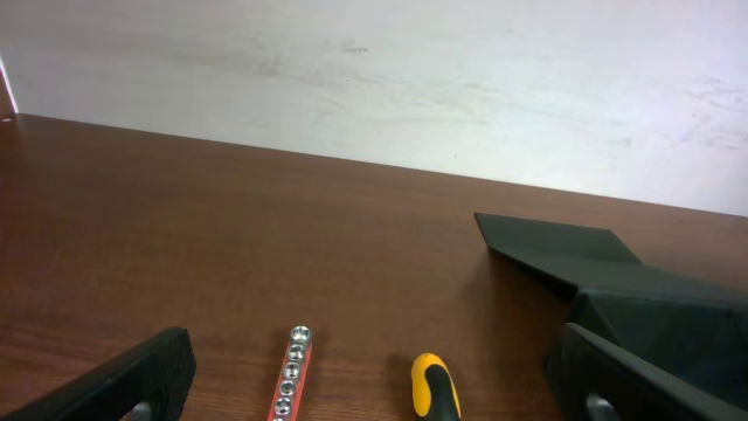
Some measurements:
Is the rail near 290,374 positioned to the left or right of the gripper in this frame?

Hmm, left.

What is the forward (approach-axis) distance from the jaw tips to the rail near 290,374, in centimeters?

10.4 centimeters from the fingertips.

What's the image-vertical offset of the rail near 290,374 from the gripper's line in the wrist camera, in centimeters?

13.2 centimeters down.

